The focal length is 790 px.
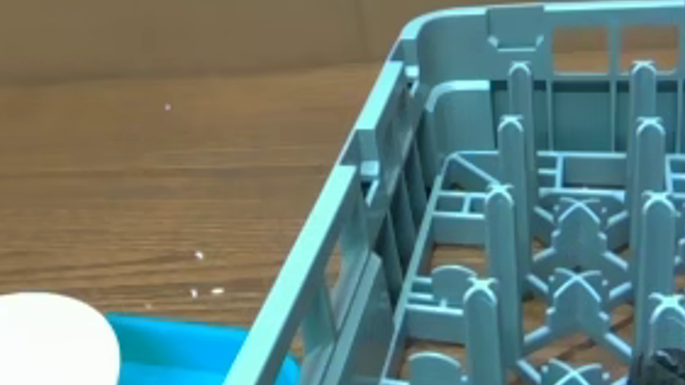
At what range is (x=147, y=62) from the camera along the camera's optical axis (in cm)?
68.3

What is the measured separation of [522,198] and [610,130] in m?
0.083

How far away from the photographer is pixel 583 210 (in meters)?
0.378

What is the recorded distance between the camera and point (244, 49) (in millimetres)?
657

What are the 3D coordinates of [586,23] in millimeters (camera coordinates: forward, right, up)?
(411, 124, 87)

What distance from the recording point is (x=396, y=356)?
346 millimetres

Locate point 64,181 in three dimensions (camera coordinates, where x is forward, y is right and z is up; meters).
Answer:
(0.542, -0.196, 0.007)

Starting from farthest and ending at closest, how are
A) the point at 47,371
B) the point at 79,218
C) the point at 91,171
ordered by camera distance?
the point at 91,171, the point at 79,218, the point at 47,371

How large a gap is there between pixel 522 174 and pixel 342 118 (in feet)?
0.677

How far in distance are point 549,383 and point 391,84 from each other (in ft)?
0.462

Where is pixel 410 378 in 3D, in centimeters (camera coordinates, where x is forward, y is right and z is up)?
(34.5, 2.7, -7.6)

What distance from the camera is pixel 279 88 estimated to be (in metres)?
0.625

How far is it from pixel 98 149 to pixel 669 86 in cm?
38.5

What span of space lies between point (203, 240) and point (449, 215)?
144 millimetres

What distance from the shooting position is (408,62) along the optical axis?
413 mm

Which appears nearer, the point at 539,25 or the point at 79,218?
the point at 539,25

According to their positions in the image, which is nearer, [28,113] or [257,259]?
[257,259]

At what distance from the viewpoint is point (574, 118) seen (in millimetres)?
437

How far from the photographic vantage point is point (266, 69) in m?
0.664

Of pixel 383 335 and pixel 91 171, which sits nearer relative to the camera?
pixel 383 335

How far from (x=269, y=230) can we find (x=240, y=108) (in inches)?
6.75

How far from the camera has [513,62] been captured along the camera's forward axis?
429mm

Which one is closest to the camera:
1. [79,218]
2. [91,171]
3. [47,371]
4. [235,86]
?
[47,371]
